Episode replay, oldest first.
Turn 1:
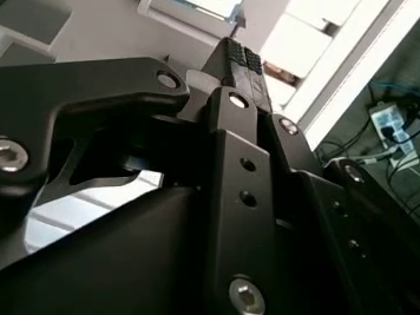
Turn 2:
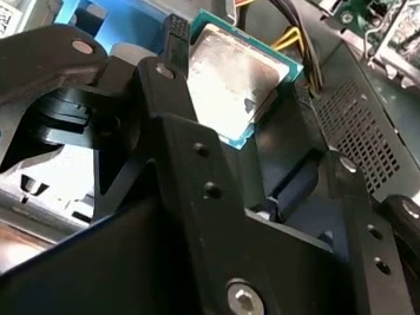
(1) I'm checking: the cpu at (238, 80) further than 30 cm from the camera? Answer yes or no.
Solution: No.
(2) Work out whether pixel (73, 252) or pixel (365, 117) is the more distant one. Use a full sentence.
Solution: Of pixel (73, 252) and pixel (365, 117), the one farther from the camera is pixel (365, 117).
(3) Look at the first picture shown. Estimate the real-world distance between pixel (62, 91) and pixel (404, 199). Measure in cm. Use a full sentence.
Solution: The straight-line distance between pixel (62, 91) and pixel (404, 199) is 154.8 cm.
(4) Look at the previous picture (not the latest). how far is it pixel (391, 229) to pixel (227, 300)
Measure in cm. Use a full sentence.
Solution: The straight-line distance between pixel (391, 229) and pixel (227, 300) is 5.7 cm.
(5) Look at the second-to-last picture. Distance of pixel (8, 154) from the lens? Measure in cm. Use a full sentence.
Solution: The estimated depth of pixel (8, 154) from the camera is 7.2 cm.
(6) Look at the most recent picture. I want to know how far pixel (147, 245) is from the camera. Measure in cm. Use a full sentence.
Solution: Looking through the camera, pixel (147, 245) is about 7.5 cm away.
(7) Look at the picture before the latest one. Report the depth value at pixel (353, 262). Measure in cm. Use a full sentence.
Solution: Looking through the camera, pixel (353, 262) is about 8.4 cm away.
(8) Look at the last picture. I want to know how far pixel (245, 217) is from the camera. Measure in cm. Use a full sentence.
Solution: Pixel (245, 217) appears at a camera distance of 8.0 cm.
